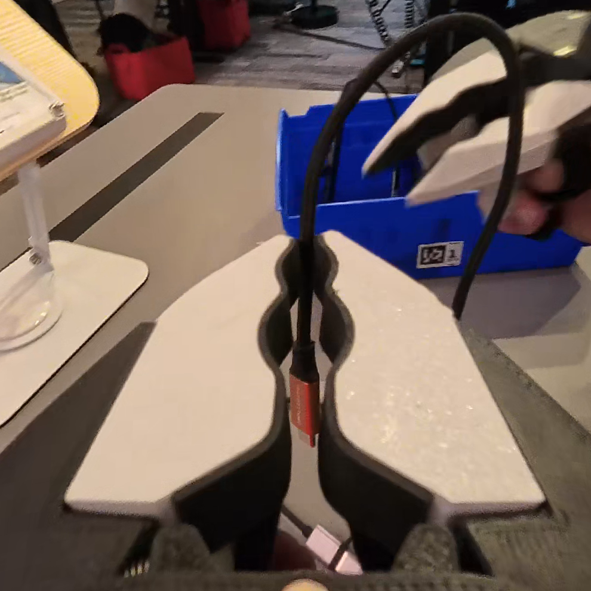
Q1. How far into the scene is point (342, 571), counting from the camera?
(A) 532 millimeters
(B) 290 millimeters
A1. (B)

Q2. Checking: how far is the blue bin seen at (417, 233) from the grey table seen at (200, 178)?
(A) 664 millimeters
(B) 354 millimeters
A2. (B)

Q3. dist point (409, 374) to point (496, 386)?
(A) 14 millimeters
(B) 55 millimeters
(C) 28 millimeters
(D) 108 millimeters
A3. (A)

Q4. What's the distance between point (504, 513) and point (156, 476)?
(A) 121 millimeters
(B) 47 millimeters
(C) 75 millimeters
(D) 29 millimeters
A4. (B)

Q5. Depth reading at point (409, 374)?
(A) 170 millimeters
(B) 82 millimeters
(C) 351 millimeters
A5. (B)

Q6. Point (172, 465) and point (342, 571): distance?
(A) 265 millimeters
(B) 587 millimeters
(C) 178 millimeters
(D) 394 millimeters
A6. (A)

